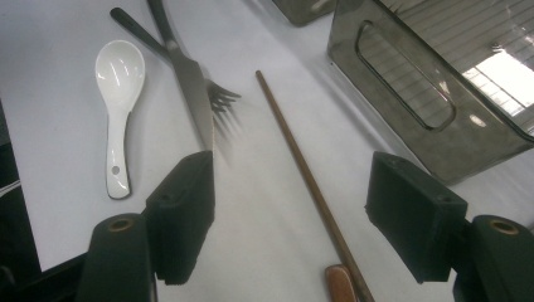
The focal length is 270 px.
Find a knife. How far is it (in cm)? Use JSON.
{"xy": [188, 72], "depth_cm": 23.2}
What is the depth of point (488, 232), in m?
0.062
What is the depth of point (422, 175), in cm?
8.2
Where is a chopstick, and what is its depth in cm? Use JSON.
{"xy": [319, 201], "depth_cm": 19.1}
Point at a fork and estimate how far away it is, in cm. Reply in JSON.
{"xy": [221, 96], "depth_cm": 23.0}
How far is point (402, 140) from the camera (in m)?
0.205
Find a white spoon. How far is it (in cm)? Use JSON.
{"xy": [119, 68], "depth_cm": 23.0}
